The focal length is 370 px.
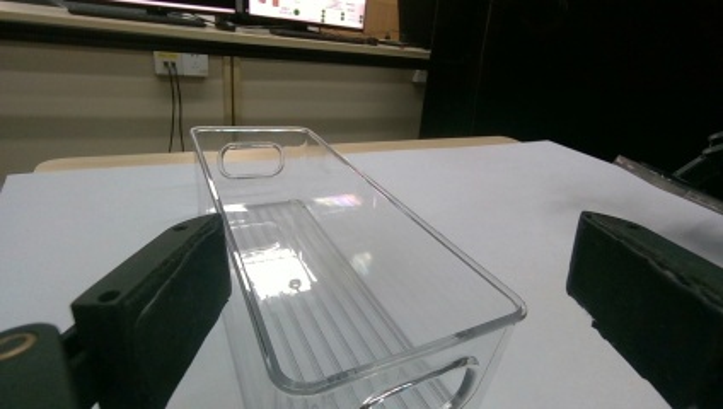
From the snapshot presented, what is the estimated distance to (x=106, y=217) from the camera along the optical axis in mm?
299

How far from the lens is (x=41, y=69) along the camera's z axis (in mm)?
1106

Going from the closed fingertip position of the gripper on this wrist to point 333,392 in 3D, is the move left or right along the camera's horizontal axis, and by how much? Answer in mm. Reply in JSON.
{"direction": "left", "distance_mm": 18}

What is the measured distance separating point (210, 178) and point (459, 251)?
14.1 cm

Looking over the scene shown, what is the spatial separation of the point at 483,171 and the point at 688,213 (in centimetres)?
25.3

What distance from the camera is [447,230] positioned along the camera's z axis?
0.347 meters

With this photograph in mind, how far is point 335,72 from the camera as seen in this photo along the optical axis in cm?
165.5

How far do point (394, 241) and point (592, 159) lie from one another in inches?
22.94

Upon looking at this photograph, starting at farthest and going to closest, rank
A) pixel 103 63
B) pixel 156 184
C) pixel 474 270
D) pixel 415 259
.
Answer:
1. pixel 103 63
2. pixel 156 184
3. pixel 415 259
4. pixel 474 270

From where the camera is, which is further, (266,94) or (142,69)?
(266,94)

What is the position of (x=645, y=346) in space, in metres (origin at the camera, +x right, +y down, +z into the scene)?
(0.051, 0.026, 0.066)

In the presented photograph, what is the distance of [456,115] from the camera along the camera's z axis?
160.1 cm

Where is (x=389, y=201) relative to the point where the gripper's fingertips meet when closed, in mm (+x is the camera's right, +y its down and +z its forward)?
(7, -9, 103)

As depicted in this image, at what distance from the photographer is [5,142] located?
3.705 feet

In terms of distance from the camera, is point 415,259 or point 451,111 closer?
point 415,259

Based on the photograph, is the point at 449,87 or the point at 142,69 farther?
the point at 449,87

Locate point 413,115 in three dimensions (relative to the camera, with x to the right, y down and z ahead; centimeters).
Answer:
(27.9, -48.6, 201.1)

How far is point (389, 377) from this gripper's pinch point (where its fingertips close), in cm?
4.6

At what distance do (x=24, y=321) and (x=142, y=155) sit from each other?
1.009ft

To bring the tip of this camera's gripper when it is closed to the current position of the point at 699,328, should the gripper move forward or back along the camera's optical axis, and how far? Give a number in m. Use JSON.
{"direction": "back", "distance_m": 0.056}

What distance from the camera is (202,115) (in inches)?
55.41

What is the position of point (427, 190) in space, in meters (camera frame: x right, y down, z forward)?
(0.076, -0.017, 0.434)

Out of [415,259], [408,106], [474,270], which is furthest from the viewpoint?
[408,106]

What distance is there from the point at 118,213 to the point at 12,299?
10.4 cm

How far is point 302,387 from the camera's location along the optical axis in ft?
0.322

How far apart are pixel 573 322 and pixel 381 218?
0.498 ft

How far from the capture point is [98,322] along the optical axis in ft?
0.186
